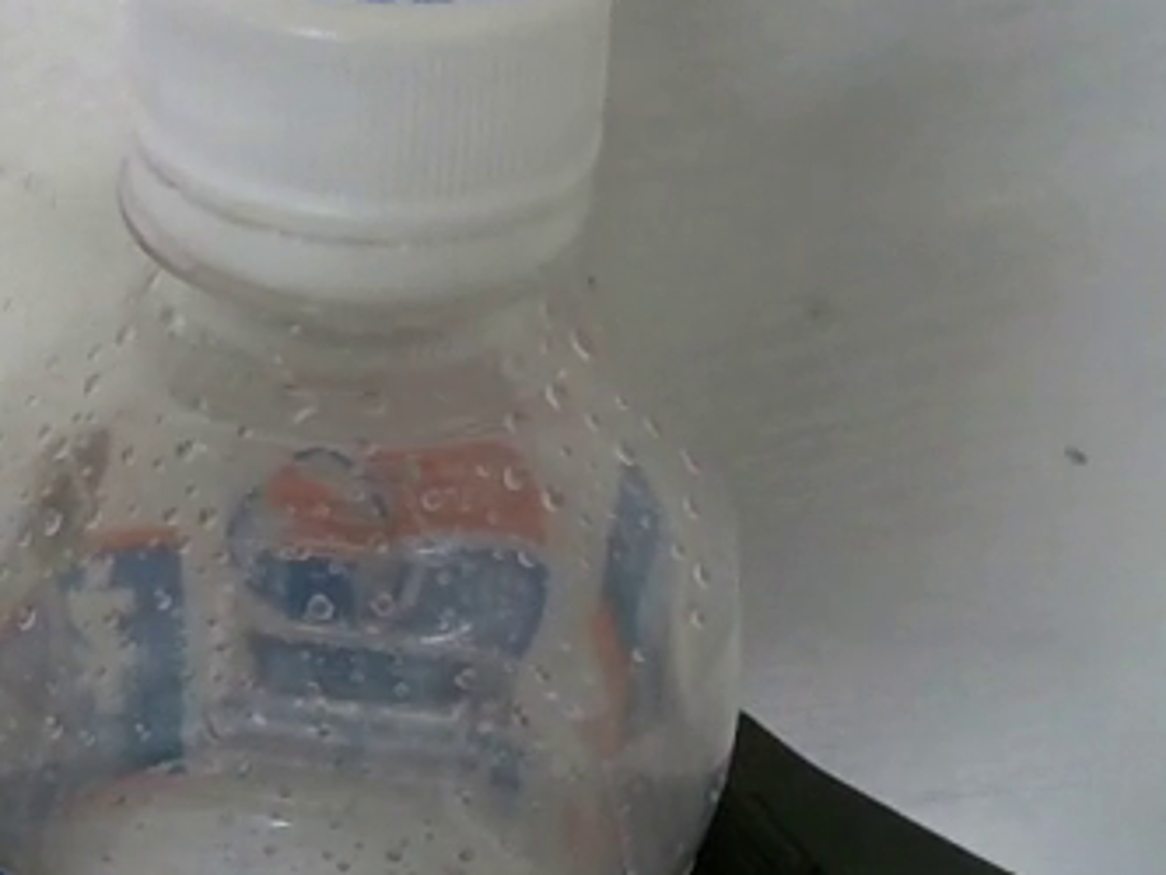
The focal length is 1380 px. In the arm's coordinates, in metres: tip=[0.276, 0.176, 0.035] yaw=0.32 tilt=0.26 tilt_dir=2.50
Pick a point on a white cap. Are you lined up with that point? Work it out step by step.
White cap: at (372, 50)
Where the gripper would land: (335, 680)
Error right in the picture ~ 0.007 m
Error up in the picture ~ 0.073 m
Picture right, in the arm's axes = (cos(yaw), sin(yaw)) = (cos(0.32), sin(0.32)) = (0.949, 0.315)
Picture up, in the arm's axes = (-sin(yaw), cos(yaw)) = (-0.315, 0.949)
Move = error right * picture right + error up * picture up = 0.007 * (0.949, 0.315) + 0.073 * (-0.315, 0.949) = (-0.016, 0.071) m
Target = tip + move = (0.276, 0.176) + (-0.016, 0.071) = (0.260, 0.247) m
Distance to move = sqrt((-0.016)**2 + 0.071**2) = 0.073 m
Lined up (within 0.02 m)? 0.073 >= 0.02, so no
